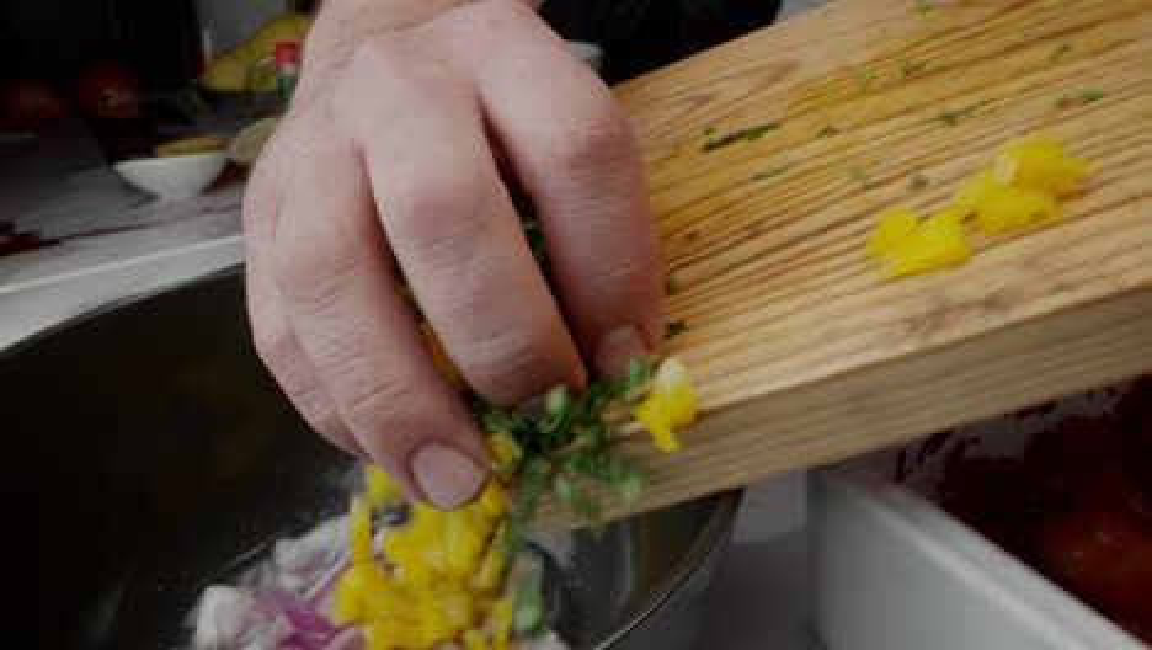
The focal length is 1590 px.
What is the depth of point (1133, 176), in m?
0.57
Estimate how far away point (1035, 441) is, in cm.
74.2
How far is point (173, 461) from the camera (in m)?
0.93
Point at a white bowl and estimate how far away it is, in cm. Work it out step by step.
Position in the image: (173, 173)
Endpoints: (121, 176), (222, 168)
Size in the image = √((222 − 121)² + (176 − 168)²) = 101 px
Real size ≈ 9.5 cm
Depth = focal length × real size / size in the image = 1590 × 9.5 / 101 = 149.6 cm
